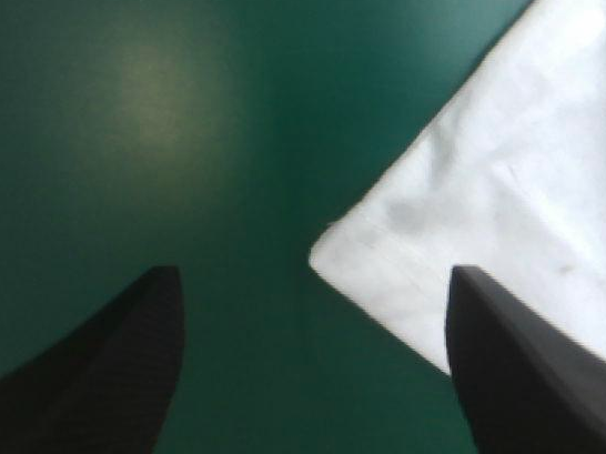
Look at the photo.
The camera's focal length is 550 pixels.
Operator check: the cloth at (521, 187) left or right of TCP? Reply in plain English.
=> Easy: right.
Question for the scene: gripper goes 0.02 m ahead in its facing direction — is the cloth at (521, 187) still beyond it? True or false?
=> True
